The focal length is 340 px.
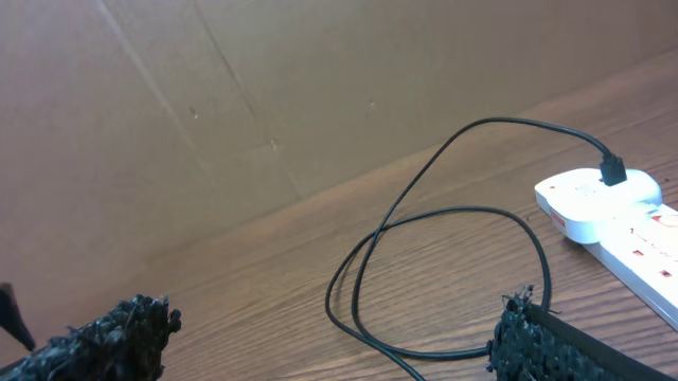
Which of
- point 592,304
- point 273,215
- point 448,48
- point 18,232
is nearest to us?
point 592,304

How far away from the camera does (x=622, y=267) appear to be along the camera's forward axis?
0.824ft

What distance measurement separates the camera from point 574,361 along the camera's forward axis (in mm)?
67

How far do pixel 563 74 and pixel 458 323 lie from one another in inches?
18.92

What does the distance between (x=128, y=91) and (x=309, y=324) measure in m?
0.515

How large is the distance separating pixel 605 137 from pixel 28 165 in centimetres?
96.8

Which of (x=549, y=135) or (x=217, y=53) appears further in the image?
(x=217, y=53)

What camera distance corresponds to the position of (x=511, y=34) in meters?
0.534

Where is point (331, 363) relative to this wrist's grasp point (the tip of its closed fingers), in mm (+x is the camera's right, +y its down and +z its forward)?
(-4, 126, 220)

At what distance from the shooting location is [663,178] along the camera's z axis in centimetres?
32.7

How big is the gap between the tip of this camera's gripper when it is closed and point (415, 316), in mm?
250

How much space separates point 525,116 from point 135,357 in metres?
0.617

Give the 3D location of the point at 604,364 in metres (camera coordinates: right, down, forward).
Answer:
(0.048, 0.031, 0.060)

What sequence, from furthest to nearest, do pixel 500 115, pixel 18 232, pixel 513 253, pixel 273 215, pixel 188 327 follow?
pixel 18 232 → pixel 273 215 → pixel 500 115 → pixel 188 327 → pixel 513 253

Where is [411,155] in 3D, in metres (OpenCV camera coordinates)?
(0.136, -0.061, 0.620)

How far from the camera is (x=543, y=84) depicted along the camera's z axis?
0.564 metres

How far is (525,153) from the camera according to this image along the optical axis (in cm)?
46.3

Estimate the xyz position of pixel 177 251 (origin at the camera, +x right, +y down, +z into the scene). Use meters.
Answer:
(-0.337, 0.133, 0.729)

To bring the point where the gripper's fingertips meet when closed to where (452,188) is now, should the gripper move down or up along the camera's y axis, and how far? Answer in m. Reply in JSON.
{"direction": "up", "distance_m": 0.035}

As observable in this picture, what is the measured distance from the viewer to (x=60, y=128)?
63.3 centimetres

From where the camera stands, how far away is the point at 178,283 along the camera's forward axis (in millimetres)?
597

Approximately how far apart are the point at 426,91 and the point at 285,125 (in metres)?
0.250

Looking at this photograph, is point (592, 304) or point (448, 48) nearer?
point (592, 304)

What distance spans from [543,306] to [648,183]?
122 mm

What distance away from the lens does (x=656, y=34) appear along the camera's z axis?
0.527 metres

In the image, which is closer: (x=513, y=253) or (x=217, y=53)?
(x=513, y=253)

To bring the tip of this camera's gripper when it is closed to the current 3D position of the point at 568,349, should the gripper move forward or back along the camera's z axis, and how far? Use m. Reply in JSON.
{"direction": "back", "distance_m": 0.027}
